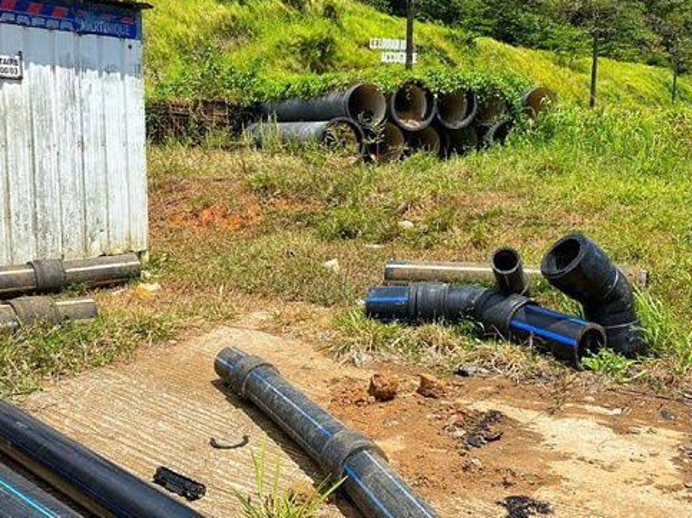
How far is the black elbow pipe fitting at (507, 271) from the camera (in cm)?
431.6
